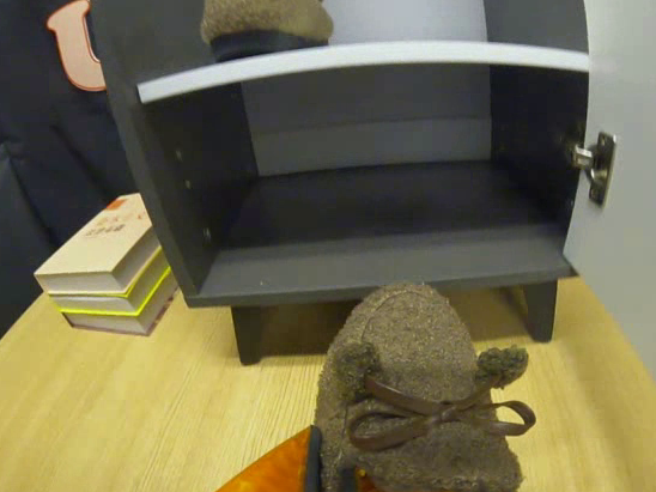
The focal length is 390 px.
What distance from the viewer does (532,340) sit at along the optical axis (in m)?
0.36

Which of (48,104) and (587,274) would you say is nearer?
(587,274)

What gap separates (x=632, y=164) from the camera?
0.18 metres

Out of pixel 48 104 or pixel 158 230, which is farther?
pixel 48 104

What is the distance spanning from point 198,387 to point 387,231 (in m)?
0.27

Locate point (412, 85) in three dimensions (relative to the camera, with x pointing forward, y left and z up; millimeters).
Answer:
(488, -114, 253)

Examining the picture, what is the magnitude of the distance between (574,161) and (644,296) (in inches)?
4.76

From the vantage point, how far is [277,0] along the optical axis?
0.20 m

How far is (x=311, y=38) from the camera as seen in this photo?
25.3 cm

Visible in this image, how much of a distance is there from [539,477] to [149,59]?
1.552 ft

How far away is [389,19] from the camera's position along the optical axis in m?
0.42

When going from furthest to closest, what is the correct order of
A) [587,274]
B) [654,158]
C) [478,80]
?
1. [478,80]
2. [587,274]
3. [654,158]

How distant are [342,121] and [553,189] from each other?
1.013 ft

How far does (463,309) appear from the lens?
43.0 cm

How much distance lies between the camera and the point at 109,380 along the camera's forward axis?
1.312 ft

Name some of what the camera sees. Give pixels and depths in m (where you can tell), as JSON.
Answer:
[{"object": "brown fuzzy shoe", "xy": [418, 389]}, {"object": "dark shoe cabinet", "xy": [342, 256], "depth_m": 0.352}, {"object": "metal hinge", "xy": [596, 165], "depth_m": 0.218}]

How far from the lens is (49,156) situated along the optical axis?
0.74 meters

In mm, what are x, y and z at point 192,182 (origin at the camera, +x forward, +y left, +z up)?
(338, 123, 67)
